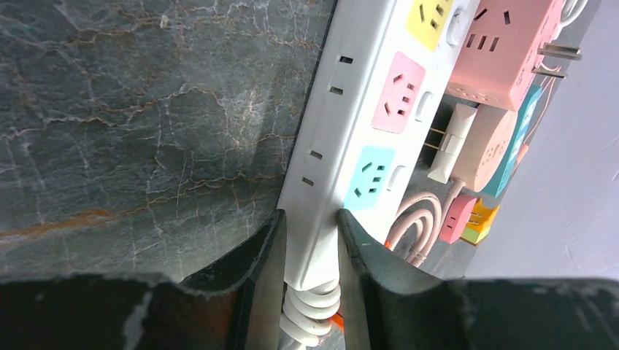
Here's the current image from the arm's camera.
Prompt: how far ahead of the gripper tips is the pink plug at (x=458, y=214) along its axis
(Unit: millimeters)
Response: about 136 millimetres

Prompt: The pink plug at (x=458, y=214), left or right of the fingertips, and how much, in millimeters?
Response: right by 189 millimetres

